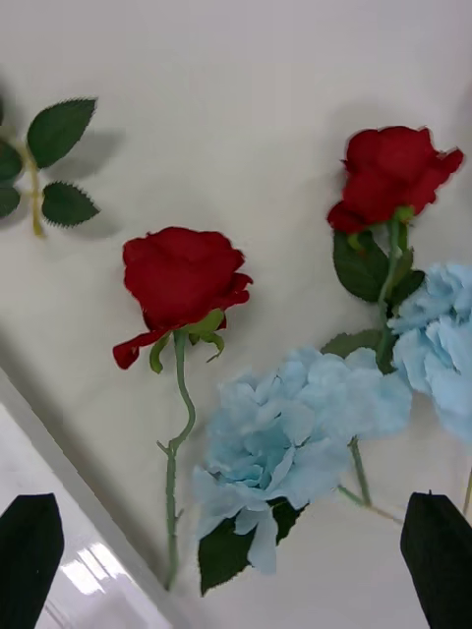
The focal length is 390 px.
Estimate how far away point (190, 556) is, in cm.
31.1
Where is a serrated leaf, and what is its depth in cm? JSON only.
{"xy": [51, 134], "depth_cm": 23.7}
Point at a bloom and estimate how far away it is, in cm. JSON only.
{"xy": [435, 344], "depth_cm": 25.9}
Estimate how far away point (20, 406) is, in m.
0.243
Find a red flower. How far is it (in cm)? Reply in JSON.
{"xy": [171, 278], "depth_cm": 22.5}
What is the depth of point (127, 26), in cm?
26.7
